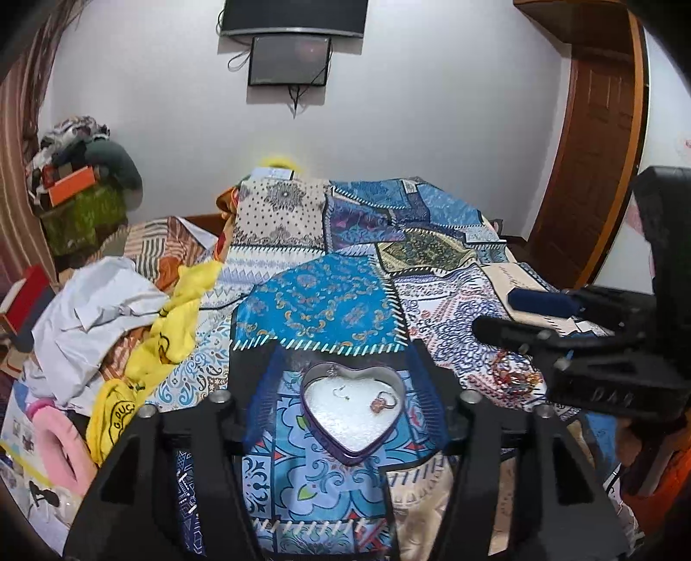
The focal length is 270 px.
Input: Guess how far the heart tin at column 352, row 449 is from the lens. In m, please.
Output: 0.183 m.
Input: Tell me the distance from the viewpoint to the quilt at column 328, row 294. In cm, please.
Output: 37.6 cm.
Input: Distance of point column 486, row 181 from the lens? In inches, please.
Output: 65.4 in.
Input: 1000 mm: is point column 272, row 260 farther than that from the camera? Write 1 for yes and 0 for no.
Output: 0
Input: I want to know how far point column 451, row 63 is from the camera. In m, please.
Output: 1.104 m.
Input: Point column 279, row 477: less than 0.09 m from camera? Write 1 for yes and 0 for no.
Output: 0
